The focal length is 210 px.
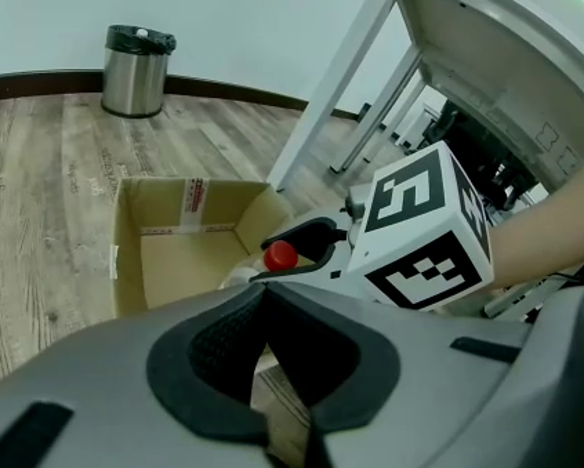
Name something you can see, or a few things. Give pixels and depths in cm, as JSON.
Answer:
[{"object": "red cap", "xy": [280, 256], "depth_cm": 21.0}]

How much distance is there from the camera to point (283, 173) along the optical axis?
0.62m

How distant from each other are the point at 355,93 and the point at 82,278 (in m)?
2.60

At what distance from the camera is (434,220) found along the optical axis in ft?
0.29

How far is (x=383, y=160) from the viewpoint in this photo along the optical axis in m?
1.73

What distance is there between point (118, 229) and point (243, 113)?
3.289 feet

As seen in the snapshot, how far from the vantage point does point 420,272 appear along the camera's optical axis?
0.346 feet

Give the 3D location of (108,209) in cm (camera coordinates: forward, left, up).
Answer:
(34.3, 38.8, 3.4)

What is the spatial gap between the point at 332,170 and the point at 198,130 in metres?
0.68

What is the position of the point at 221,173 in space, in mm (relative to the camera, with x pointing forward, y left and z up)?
(599, 217, 185)

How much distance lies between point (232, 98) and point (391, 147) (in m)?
2.21

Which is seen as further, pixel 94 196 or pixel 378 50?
pixel 378 50

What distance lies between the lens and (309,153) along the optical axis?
103.8cm

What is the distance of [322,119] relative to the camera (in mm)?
501

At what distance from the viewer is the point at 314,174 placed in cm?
90.7

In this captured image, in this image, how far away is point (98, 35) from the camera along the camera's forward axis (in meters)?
0.32

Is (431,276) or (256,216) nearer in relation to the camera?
(431,276)
